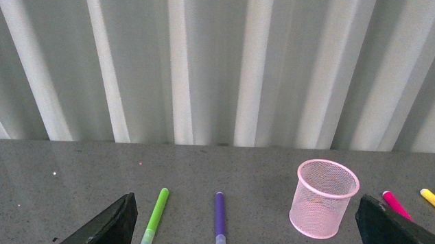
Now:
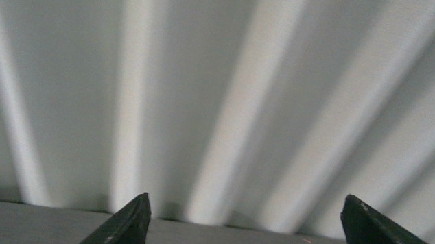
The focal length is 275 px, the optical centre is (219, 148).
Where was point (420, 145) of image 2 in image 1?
[418, 34]
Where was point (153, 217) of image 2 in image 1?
[208, 146]
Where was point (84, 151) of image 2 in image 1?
[152, 94]
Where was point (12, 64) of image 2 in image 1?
[106, 21]
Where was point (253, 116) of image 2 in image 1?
[270, 32]
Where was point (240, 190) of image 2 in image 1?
[274, 113]
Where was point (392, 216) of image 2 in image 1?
[422, 126]
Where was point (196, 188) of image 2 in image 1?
[238, 110]
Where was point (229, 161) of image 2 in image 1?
[259, 76]
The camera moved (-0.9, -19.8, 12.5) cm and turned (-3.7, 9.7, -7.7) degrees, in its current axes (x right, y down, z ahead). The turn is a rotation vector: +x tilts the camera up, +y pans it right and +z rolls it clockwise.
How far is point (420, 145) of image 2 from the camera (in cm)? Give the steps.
Match in image 1: (418, 34)
Lens distortion: small
With the camera's turn undone = (418, 34) rotated by (3.7, -9.7, 7.7) degrees = (371, 49)
Disparity in y = 49 - 145 = -96 px
Pixels from centre = 49 - 148 = -99 px
Depth = (focal length * move down - pixels from centre * move ahead) / disparity = (275 * (-19.8) - (-99) * 12.5) / (-96) = (-5445 - (-1237.5)) / (-96) = -4207.5 / (-96) = 43.8 cm
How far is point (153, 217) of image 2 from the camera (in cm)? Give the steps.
Match in image 1: (208, 146)
Lens distortion: small
With the camera's turn undone = (208, 146) rotated by (3.7, -9.7, 7.7) degrees = (162, 123)
Disparity in y = 123 - 217 = -94 px
Pixels from centre = 123 - 148 = -25 px
Depth = (focal length * move down - pixels from centre * move ahead) / disparity = (275 * (-19.8) - (-25) * 12.5) / (-94) = (-5445 - (-312.5)) / (-94) = -5132.5 / (-94) = 54.6 cm
